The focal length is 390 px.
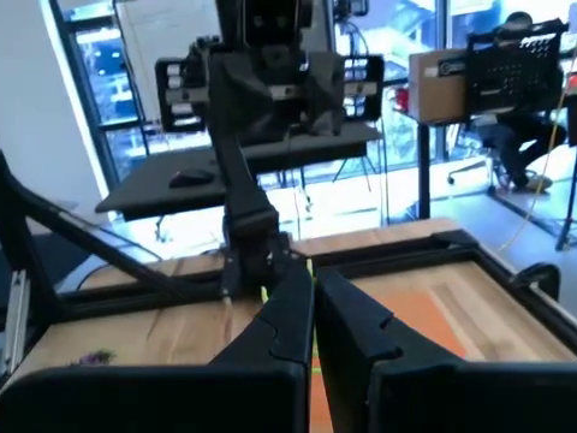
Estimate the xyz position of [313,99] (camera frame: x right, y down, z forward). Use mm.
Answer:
(18, -87, 290)

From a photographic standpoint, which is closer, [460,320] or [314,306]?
[314,306]

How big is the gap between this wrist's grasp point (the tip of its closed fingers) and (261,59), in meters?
0.252

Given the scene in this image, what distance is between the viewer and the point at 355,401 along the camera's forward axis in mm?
68

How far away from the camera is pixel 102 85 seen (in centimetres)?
340.1

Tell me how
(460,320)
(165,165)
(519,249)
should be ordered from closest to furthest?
(460,320) → (165,165) → (519,249)

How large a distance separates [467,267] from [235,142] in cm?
43.6

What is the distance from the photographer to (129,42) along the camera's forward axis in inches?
117.48

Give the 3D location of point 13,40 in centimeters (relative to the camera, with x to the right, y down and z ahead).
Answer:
(-211.9, -135.6, 292.7)

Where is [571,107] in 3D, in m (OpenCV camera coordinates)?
(1.653, -0.636, 2.294)

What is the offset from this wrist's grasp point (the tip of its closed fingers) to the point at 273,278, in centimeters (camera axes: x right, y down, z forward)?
(-3.3, 8.4, 53.8)

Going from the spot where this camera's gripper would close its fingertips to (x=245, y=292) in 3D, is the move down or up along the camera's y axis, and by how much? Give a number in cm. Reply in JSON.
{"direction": "down", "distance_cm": 11.1}

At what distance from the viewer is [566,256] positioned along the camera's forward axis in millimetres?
2196

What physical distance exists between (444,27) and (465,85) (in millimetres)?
1623

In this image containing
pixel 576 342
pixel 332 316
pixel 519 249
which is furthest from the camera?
pixel 519 249

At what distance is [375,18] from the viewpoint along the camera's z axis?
339.8 cm

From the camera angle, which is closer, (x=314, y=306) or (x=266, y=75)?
(x=314, y=306)

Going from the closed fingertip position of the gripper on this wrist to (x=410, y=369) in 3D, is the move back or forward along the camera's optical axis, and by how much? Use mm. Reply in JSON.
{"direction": "back", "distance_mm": 54}

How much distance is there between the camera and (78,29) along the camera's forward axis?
10.566 feet

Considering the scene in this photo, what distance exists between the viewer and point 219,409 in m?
0.035

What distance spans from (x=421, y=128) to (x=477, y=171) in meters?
1.279

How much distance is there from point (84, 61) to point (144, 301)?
3420 millimetres

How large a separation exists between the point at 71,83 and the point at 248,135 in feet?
11.853

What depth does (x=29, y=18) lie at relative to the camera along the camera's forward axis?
2.931 metres

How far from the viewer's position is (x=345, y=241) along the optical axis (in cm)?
77.5

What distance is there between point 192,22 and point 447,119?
6.693 feet
